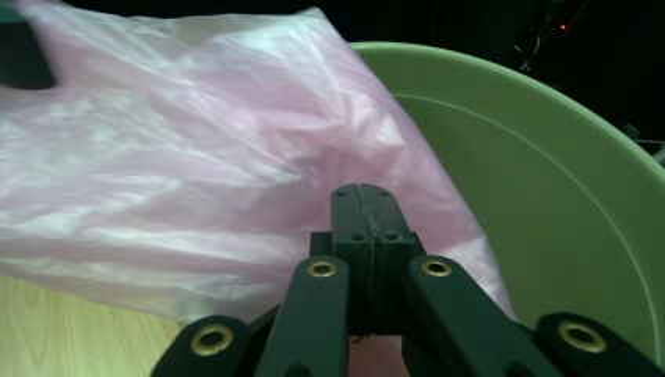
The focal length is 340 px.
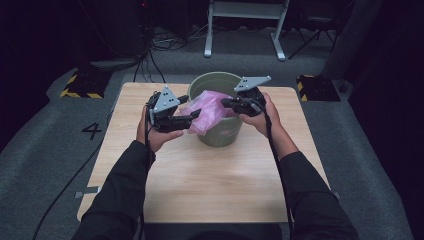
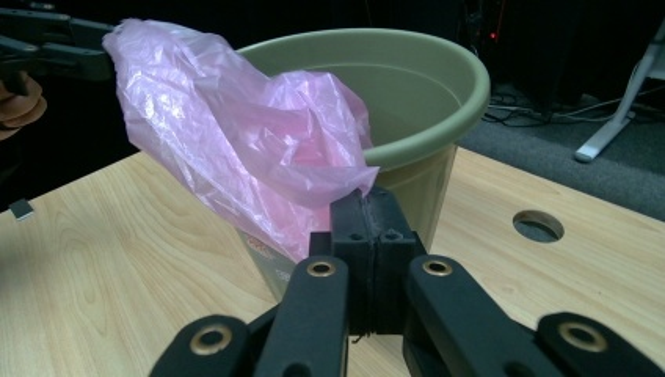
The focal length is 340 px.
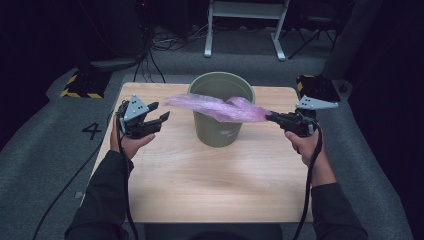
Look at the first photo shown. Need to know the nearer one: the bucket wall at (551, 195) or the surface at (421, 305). surface at (421, 305)
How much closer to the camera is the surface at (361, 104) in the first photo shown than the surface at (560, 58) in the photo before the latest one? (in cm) 125.8
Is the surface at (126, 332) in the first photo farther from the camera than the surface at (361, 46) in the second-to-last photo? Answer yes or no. no
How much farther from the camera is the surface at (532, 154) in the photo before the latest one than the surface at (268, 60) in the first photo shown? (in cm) 136.9
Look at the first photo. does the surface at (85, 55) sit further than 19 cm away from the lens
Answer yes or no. no
